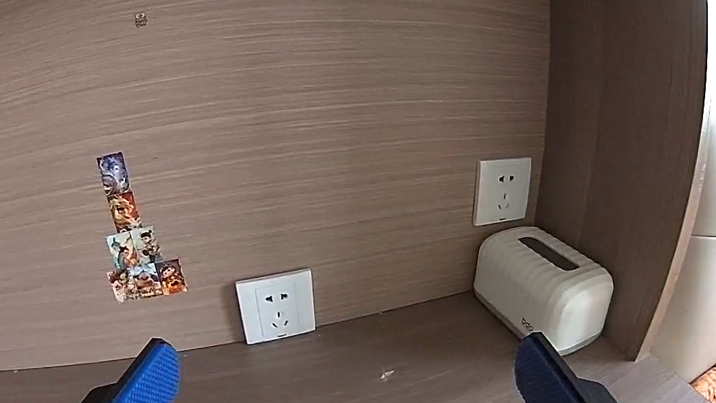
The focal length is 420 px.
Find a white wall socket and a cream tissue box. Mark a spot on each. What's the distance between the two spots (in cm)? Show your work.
White wall socket: at (276, 306), depth ≈ 45.7 cm
Cream tissue box: at (544, 289), depth ≈ 40.5 cm
Difference across the image ≈ 28.9 cm
Depth difference = 45.7 - 40.5 = 5.2 cm
Total distance = √(difference across the image² + depth difference²) = √(28.9² + 5.2²) = 29.4 cm
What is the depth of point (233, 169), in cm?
39.7
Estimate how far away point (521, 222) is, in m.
0.533
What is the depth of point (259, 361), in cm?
44.3
